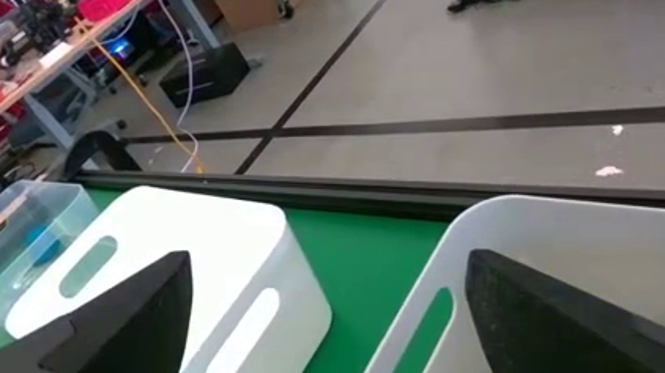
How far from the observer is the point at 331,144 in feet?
6.808

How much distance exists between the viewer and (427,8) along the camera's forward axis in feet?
8.552

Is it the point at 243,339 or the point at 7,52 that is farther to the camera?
the point at 7,52

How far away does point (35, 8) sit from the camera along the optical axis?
2.329 meters

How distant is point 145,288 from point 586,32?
6.934 feet

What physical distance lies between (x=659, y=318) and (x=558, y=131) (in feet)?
4.900

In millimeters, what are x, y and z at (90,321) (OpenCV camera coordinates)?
(-34, 19, 69)

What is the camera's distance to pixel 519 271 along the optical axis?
0.096m

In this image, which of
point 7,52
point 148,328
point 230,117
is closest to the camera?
point 148,328

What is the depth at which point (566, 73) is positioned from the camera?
1777 mm

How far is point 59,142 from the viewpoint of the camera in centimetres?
246.8

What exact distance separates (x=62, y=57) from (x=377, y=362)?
2.432 meters

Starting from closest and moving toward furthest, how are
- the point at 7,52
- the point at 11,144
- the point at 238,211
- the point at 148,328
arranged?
the point at 148,328
the point at 238,211
the point at 7,52
the point at 11,144

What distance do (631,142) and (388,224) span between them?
1.331 metres

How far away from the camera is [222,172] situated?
90.79 inches

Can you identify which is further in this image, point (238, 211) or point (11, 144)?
point (11, 144)

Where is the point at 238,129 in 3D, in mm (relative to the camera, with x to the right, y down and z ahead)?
(-479, -288, 2548)

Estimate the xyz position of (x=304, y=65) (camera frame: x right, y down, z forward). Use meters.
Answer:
(-0.156, -0.662, 2.778)

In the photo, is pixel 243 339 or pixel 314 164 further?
pixel 314 164

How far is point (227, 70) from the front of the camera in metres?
2.969

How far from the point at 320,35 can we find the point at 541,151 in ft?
5.758

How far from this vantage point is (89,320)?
0.069 m

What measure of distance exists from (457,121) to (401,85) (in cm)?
42.1
